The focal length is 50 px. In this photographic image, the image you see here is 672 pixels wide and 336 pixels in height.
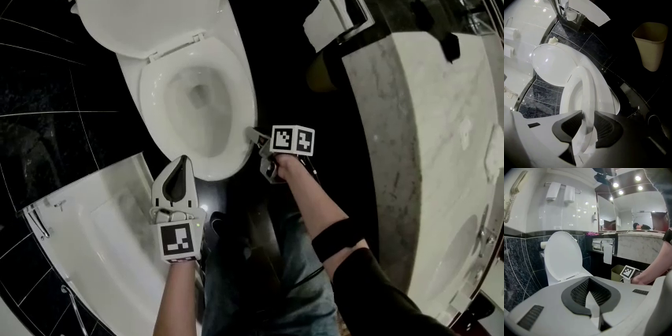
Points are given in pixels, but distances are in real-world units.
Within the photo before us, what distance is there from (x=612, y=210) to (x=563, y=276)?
1458 mm

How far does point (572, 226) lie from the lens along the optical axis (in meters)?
0.65

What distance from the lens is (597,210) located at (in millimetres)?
877

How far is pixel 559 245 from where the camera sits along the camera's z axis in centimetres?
42.4

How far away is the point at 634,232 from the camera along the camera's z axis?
0.65 meters

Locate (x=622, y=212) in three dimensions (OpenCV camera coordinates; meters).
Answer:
(0.738, -0.864, 0.776)

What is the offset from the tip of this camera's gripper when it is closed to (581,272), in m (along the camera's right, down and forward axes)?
(-0.080, 0.170, 0.392)

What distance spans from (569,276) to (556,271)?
12.6 cm

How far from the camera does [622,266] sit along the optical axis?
71.9 centimetres

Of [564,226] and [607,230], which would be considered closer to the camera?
[564,226]

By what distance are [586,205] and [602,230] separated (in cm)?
59.6

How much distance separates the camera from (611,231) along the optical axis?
3.089ft

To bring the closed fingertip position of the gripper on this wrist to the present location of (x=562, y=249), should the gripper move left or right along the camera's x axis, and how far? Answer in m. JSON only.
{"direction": "left", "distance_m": 0.250}

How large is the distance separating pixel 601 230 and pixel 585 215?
44.6 centimetres

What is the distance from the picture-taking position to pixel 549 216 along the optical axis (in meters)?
0.44

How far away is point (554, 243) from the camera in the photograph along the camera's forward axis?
39.5cm

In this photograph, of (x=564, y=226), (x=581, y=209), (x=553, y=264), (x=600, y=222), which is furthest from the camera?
(x=600, y=222)

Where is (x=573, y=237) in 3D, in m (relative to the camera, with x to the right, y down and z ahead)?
(-0.210, -0.214, 0.696)

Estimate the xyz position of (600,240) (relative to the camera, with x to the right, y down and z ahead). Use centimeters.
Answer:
(15.4, -13.9, 56.9)

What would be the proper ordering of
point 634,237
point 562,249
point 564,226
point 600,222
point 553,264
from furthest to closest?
point 600,222 > point 564,226 > point 562,249 > point 553,264 > point 634,237

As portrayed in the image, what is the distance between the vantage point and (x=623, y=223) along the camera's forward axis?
84.0cm

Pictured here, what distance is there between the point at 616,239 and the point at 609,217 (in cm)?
82.4

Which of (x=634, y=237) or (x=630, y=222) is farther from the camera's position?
(x=630, y=222)

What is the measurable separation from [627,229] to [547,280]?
66.09 inches

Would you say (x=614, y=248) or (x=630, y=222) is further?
(x=630, y=222)

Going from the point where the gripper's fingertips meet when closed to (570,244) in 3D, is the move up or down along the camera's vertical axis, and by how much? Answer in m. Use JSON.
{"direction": "up", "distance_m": 0.123}

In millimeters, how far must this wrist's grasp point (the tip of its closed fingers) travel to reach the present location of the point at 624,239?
431
